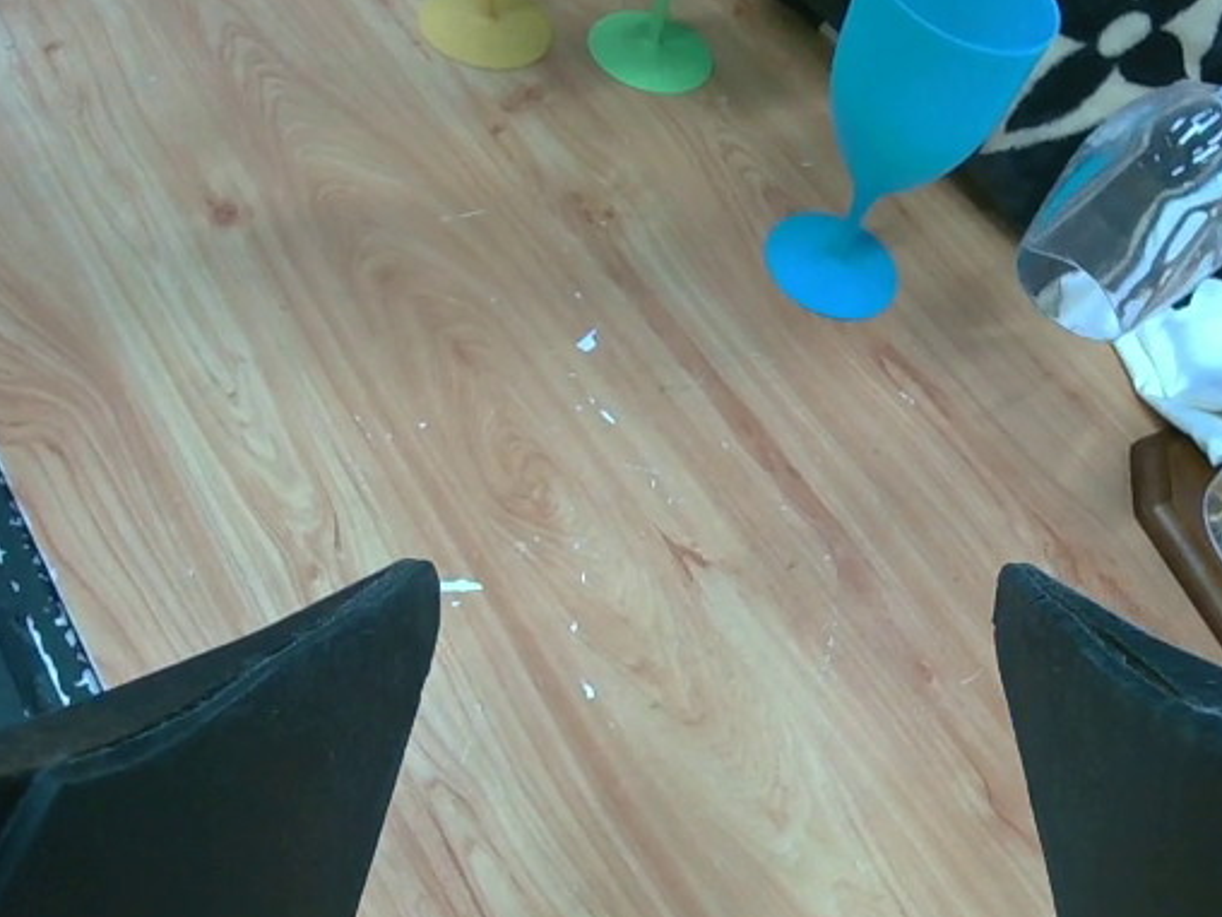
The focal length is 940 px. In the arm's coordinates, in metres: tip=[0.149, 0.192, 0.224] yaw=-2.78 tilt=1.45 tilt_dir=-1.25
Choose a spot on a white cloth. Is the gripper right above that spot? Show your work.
White cloth: at (1184, 357)
Going straight down, the gripper lands at: (569, 848)
Offset right in the picture ≈ 0.306 m
Offset up in the picture ≈ 0.264 m
Picture right, in the arm's axes = (cos(yaw), sin(yaw)) = (cos(-2.78), sin(-2.78)) = (-0.935, -0.354)
Picture up, in the arm's axes = (-sin(yaw), cos(yaw)) = (0.354, -0.935)
Move = offset right * picture right + offset up * picture up = 0.306 * (-0.935, -0.354) + 0.264 * (0.354, -0.935) = (-0.193, -0.355) m
Goal = tip + move = (0.149, 0.192) + (-0.193, -0.355) = (-0.044, -0.163) m
Length of the move = sqrt((-0.193)^2 + (-0.355)^2) = 0.404 m
Lined up (within 0.02 m)? 0.404 >= 0.02, so no
